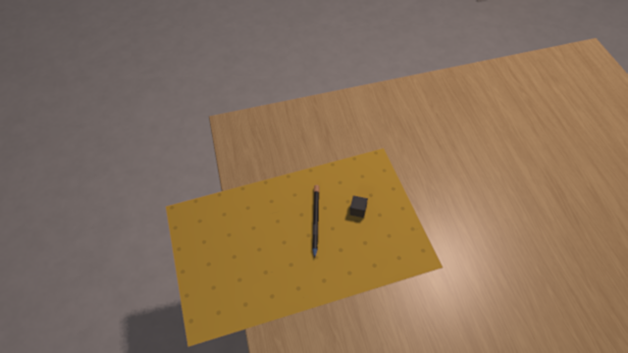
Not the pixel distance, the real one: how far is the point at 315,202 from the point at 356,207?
7.9cm
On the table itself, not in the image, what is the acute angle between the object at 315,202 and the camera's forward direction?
4 degrees
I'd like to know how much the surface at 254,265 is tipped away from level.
0 degrees
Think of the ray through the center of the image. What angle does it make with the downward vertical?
35 degrees
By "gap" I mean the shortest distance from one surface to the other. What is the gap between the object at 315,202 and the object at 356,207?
5.6cm
